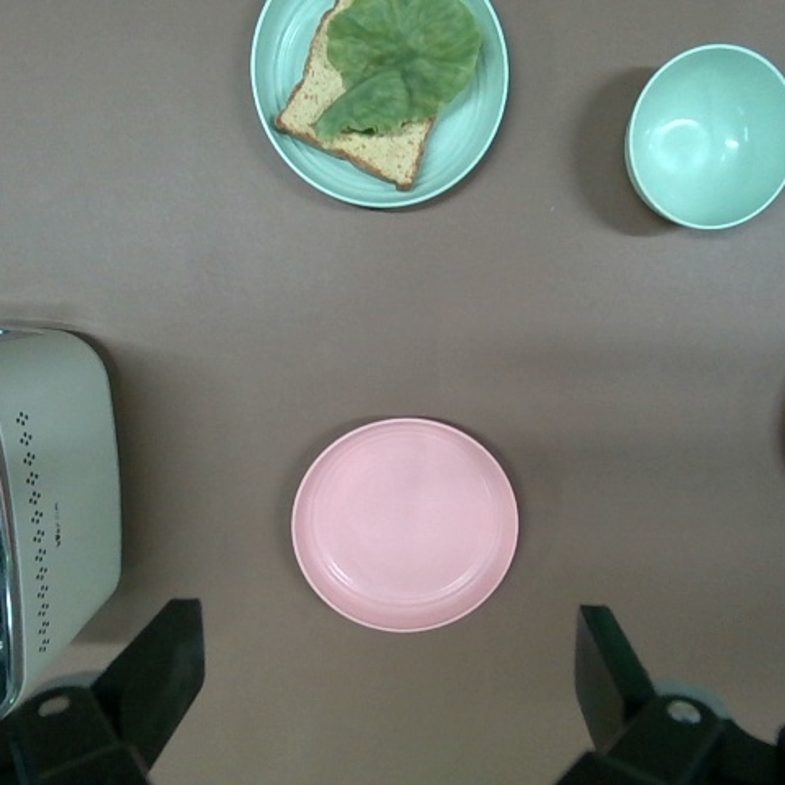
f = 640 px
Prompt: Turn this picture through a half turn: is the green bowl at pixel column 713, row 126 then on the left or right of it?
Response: left

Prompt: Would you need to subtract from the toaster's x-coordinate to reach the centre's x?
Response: no

